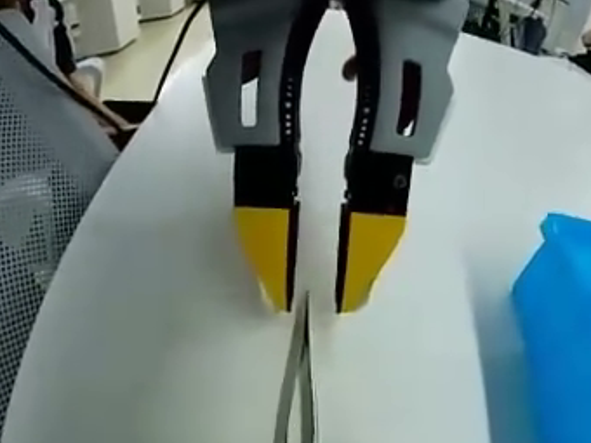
Of the spot at pixel (284, 379) and the spot at pixel (152, 214), the one with the larger depth is the spot at pixel (152, 214).
Of the spot at pixel (275, 320) and the spot at pixel (414, 35), the one nearer the lens is the spot at pixel (414, 35).
The real-world distance between the spot at pixel (275, 320) and the spot at pixel (284, 379) is approximately 3 cm.
